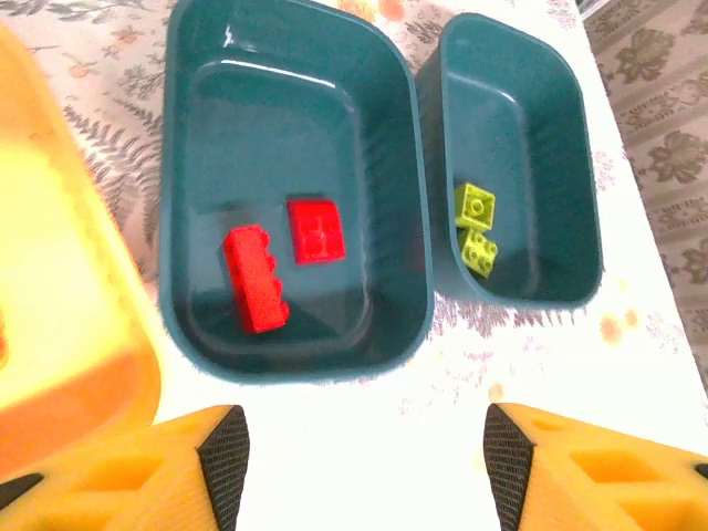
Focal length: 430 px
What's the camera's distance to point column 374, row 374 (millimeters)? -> 253 millimetres.
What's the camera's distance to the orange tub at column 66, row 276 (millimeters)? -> 247 millimetres.
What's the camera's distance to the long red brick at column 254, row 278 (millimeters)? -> 264 millimetres.
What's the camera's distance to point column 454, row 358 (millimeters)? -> 360 millimetres.
